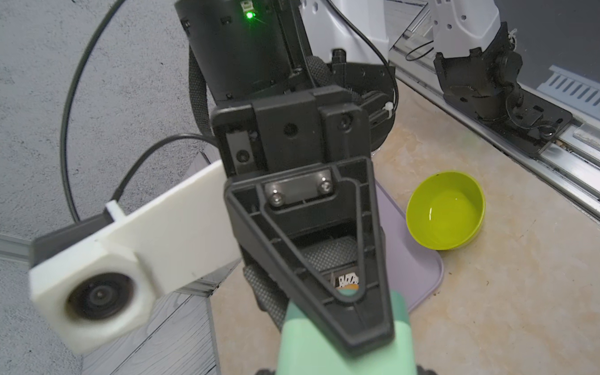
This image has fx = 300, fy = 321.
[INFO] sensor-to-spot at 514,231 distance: 36.5 cm.
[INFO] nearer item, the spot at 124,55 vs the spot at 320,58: The spot at 320,58.
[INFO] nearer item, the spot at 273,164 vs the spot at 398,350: The spot at 398,350.
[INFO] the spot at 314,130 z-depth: 13.4 cm.
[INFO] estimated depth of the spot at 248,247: 11.9 cm.
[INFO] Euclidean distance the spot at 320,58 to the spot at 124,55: 45.3 cm.
